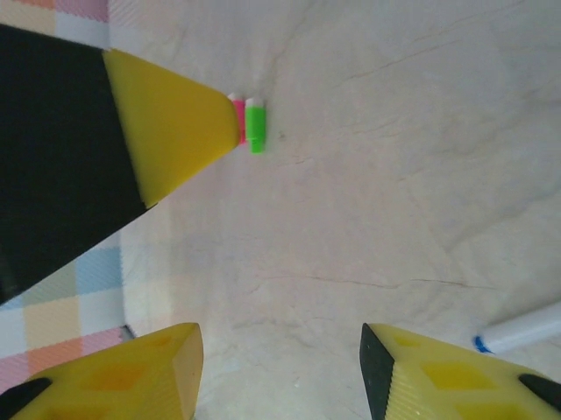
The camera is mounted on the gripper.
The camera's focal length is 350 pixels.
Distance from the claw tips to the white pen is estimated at 105 mm.
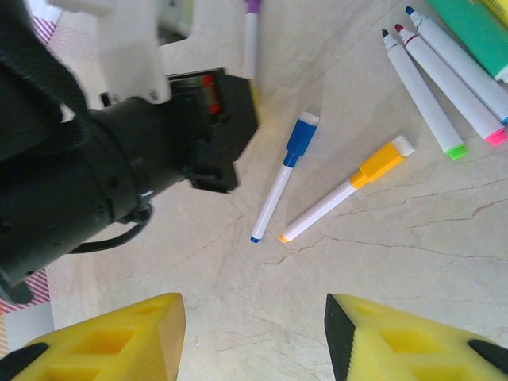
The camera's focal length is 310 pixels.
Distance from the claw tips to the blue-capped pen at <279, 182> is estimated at 155 mm.
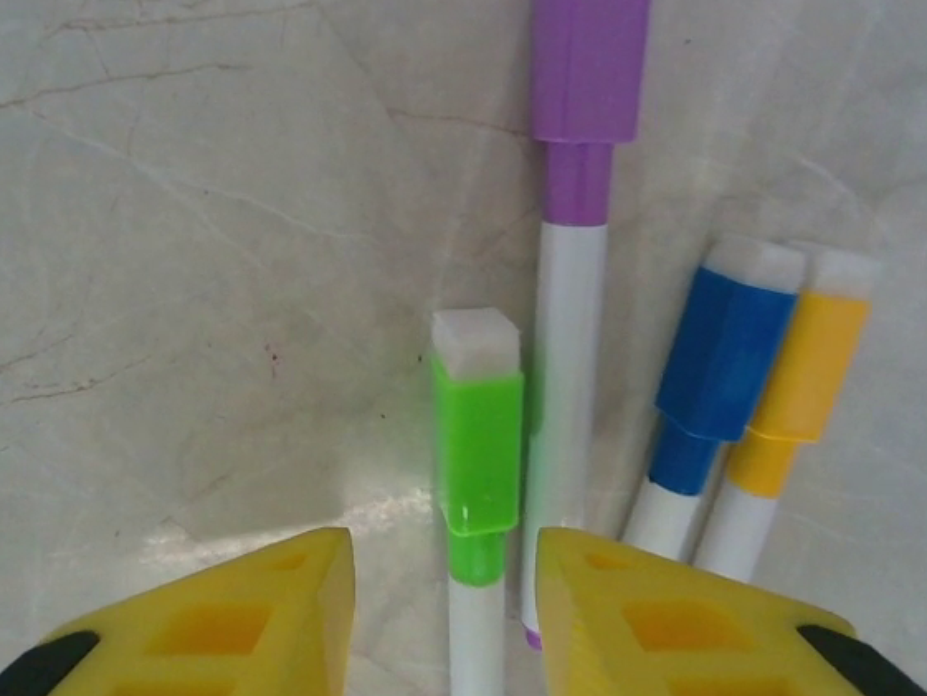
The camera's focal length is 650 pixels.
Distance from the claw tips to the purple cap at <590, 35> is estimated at 73 mm.
